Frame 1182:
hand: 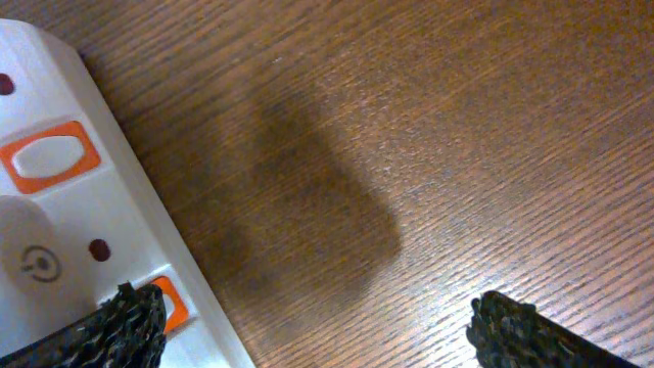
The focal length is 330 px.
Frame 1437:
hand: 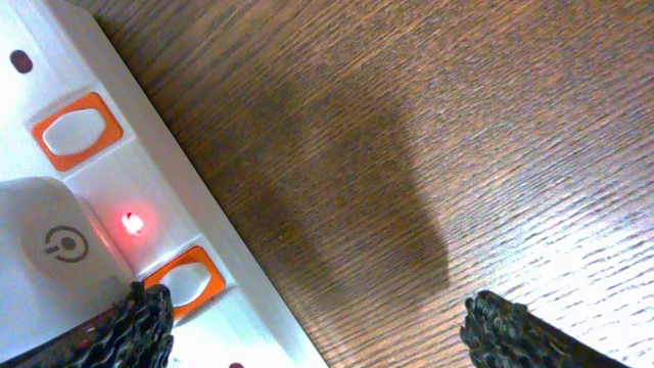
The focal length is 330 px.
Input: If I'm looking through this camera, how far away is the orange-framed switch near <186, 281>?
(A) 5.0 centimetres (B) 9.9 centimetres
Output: (B)
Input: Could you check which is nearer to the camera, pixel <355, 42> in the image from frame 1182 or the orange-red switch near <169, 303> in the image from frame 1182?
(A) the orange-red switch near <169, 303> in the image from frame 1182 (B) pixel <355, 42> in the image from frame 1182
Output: (A)
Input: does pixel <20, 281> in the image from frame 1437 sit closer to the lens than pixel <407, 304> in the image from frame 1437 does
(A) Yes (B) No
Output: (A)
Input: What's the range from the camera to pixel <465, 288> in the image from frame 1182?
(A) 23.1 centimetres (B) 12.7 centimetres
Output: (B)
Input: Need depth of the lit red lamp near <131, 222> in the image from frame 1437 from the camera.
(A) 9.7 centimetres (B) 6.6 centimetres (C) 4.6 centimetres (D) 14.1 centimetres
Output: (A)
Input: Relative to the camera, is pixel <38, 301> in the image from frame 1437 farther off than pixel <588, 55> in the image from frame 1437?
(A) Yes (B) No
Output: (B)
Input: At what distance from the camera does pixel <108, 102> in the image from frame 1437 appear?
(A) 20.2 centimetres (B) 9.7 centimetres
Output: (B)
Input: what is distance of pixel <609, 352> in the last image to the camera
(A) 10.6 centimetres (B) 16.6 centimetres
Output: (A)
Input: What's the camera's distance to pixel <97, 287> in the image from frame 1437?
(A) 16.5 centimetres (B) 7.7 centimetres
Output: (B)
